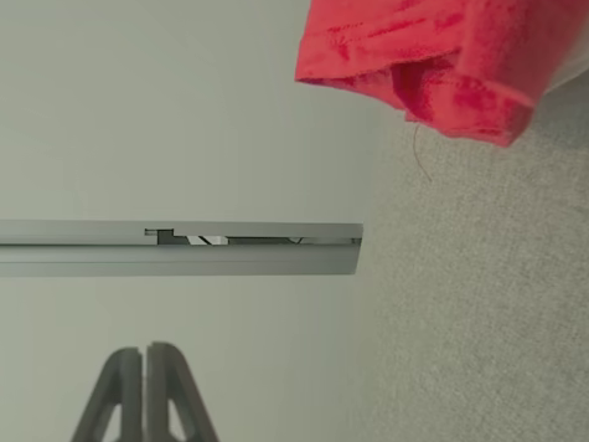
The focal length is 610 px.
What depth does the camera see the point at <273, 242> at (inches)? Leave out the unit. 30.7
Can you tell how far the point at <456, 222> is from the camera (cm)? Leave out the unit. 28.8
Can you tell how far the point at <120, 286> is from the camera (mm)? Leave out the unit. 738
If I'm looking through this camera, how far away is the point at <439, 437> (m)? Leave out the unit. 0.283
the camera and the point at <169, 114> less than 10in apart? No
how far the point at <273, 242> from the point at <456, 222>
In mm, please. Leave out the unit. 502
